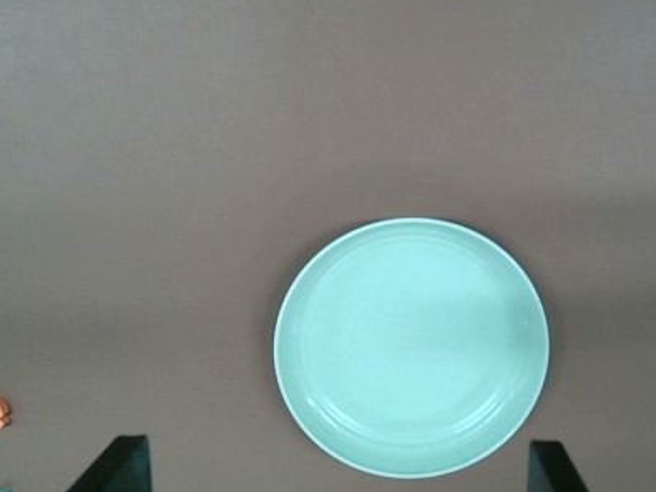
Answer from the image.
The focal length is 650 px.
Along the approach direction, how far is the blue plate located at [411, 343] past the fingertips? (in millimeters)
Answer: 313 mm.
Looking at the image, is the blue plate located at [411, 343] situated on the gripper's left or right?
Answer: Right.
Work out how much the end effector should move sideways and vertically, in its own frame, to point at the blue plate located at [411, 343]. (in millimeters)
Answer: 31 mm to the right and 69 mm down.
